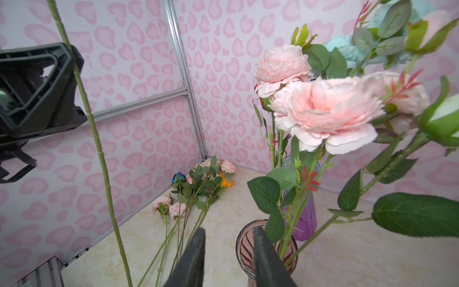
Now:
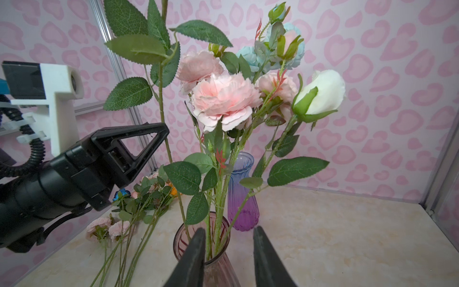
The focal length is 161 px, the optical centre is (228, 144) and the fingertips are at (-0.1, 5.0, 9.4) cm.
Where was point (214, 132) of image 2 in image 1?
[313, 152]
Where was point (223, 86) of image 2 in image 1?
[340, 98]
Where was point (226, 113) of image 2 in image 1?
[335, 131]
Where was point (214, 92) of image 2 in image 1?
[321, 104]
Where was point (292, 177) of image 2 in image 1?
[429, 227]
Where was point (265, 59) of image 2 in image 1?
[368, 51]
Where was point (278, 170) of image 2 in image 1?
[393, 207]
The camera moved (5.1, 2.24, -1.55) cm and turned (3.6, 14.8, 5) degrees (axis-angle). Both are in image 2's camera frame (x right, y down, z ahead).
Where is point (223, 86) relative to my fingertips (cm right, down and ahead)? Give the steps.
Same point in image 1: (340, 98)
Lens distortion: small
Corrected for the turn = (340, 98) rotated by (-3.6, -14.8, -5) degrees = (282, 107)
Parallax in x = 282 − 223 = 59 px
Pixels from centre = 282 − 228 = 54 px
Depth = (focal length × move right − pixels from centre × move ahead) ÷ parallax = (161 × 5.1 − 54 × (-1.55)) ÷ 59 = (821.1 − (-83.7)) ÷ 59 = 904.8 ÷ 59 = 15.3 cm
Right of the camera ≈ -0.4 cm
Down from the camera ≈ -5.2 cm
Offset = (right, down, depth) − fingertips = (-0.4, -5.2, 15.3) − (-0.1, 5.0, 9.4) = (-0.3, -10.2, 5.9) cm
Between the fingers? no
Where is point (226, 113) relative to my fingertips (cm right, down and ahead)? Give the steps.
Same point in image 1: (335, 131)
Lens distortion: small
Corrected for the turn = (335, 131) rotated by (-3.6, -14.8, -5) degrees = (282, 136)
Parallax in x = 282 − 226 = 56 px
Pixels from centre = 282 − 228 = 54 px
Depth = (focal length × move right − pixels from centre × move ahead) ÷ parallax = (161 × 5.1 − 54 × (-1.55)) ÷ 56 = (821.1 − (-83.7)) ÷ 56 = 904.8 ÷ 56 = 16.2 cm
Right of the camera ≈ -0.2 cm
Down from the camera ≈ -2.9 cm
Offset = (right, down, depth) − fingertips = (-0.2, -2.9, 16.2) − (-0.1, 5.0, 9.4) = (-0.1, -7.9, 6.8) cm
Between the fingers? no
